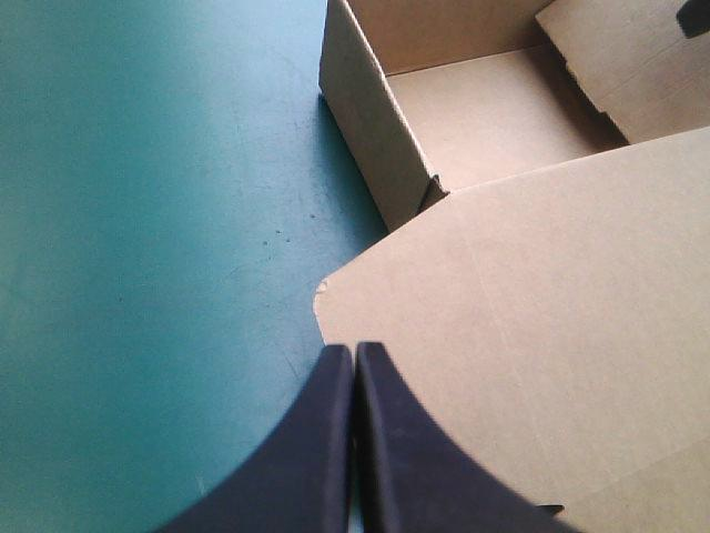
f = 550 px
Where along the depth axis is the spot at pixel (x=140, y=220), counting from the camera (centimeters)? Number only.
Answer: 40.4
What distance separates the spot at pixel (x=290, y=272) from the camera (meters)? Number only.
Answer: 0.397
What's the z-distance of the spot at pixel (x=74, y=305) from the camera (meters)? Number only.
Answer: 0.365
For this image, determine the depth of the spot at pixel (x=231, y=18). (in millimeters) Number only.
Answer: 524
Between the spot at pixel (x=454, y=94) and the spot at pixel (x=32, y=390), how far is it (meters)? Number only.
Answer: 0.402
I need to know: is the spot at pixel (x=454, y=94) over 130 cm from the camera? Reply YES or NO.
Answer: NO
